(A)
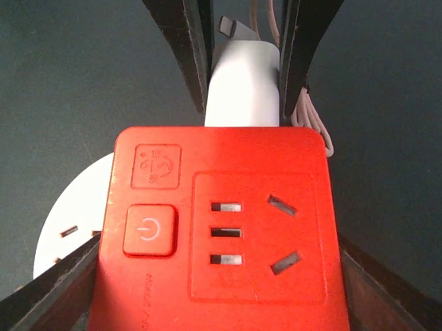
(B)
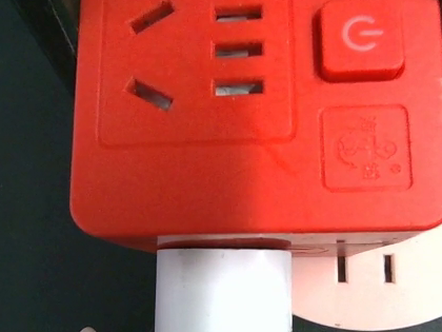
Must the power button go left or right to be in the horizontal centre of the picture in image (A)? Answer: right
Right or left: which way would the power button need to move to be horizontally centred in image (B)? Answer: left
